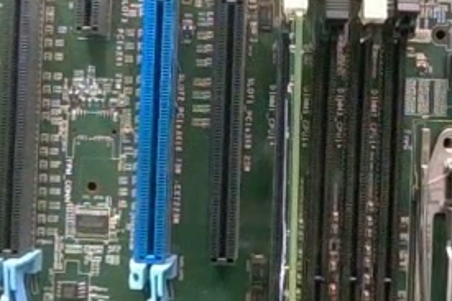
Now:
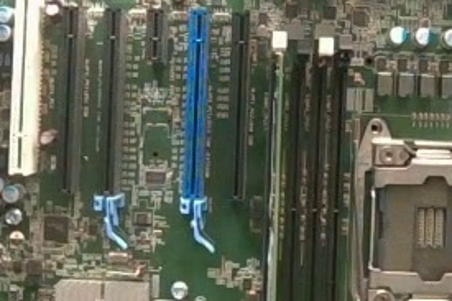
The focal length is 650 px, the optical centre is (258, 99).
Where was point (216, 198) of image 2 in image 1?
[190, 257]
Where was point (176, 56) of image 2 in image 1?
[126, 26]
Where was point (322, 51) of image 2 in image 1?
[369, 14]
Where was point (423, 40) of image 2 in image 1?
out of view
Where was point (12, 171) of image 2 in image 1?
out of view
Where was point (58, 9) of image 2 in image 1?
out of view
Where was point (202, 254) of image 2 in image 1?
out of view
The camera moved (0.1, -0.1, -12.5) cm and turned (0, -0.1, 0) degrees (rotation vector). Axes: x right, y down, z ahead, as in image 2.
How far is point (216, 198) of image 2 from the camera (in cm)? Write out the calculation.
Match in image 1: (190, 257)
Lens distortion: small
With the camera's turn undone = (190, 257) rotated by (0, 0.1, 0) degrees = (191, 257)
Parallax in y = 257 − 198 = 59 px
Pixels from centre = 257 − 99 = 158 px
Depth = (focal length × move down − pixels from centre × move ahead) ÷ parallax = (650 × (-0.1) − 158 × (-12.5)) ÷ 59 = (-65 − (-1975)) ÷ 59 = 1910 ÷ 59 = 32.4 cm
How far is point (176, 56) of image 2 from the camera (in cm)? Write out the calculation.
Match in image 1: (126, 26)
Lens distortion: small
With the camera's turn undone = (126, 26) rotated by (0, 0.1, 0) degrees = (127, 26)
Parallax in x = 127 − 176 = -49 px
Pixels from centre = 127 − 258 = -131 px
Depth = (focal length × move right − pixels from centre × move ahead) ÷ parallax = (650 × 0.1 − (-131) × (-12.5)) ÷ (-49) = (65 − 1637.5) ÷ (-49) = -1572.5 ÷ (-49) = 32.1 cm
